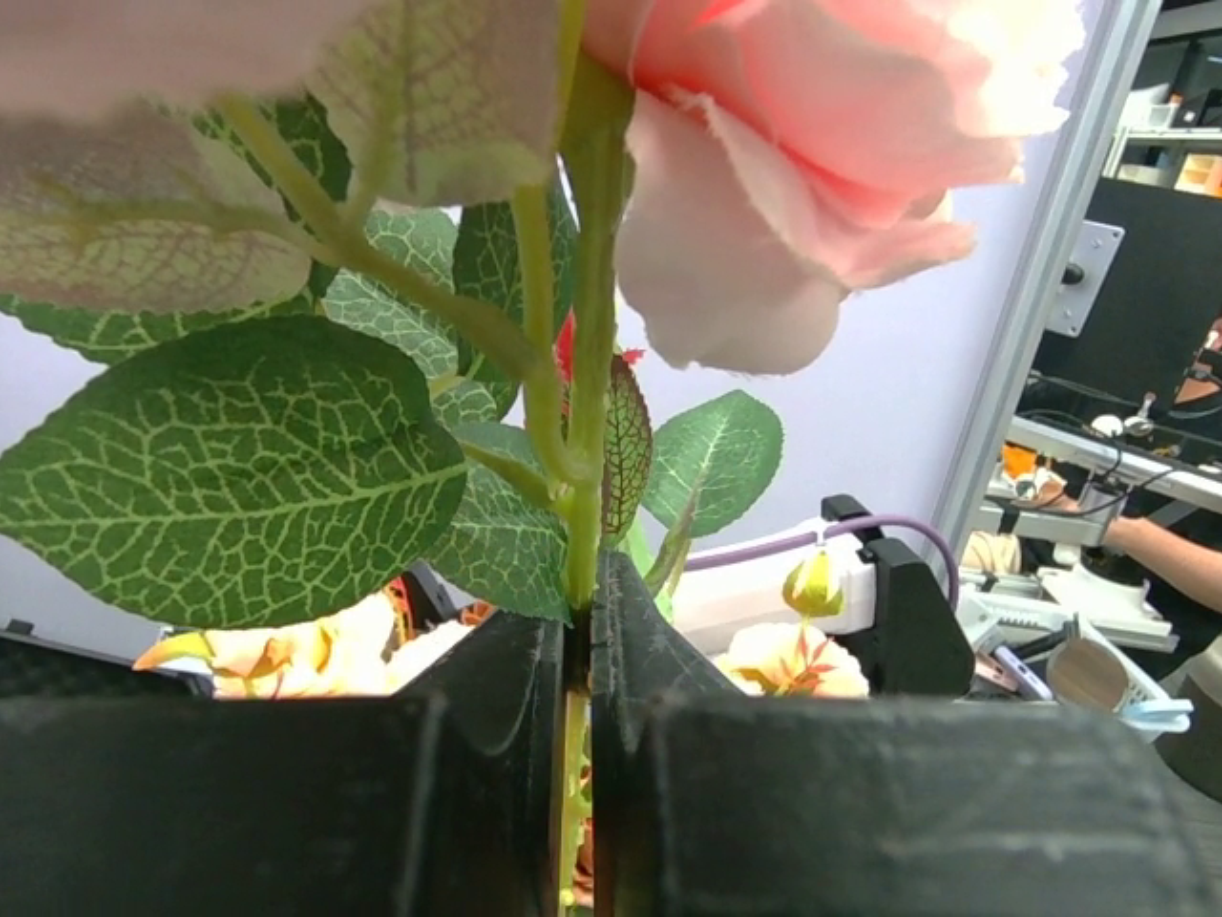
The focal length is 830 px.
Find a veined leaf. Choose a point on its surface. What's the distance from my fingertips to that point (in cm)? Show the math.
Where the fingertips would meet: pixel (570, 562), depth ≈ 14.9 cm
Veined leaf: pixel (231, 488), depth ≈ 8.7 cm
Forward = object depth - fingertip depth = 8.7 - 14.9 = -6.2 cm
Right of the fingertips ≈ -3.4 cm
Down from the fingertips ≈ -1.5 cm
Total distance = √(forward² + right² + down²) = √((-6.2)² + (-3.4)² + (-1.5)²) = 7.2 cm
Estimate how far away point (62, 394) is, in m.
0.820
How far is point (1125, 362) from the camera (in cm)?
86.2
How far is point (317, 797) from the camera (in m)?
0.033
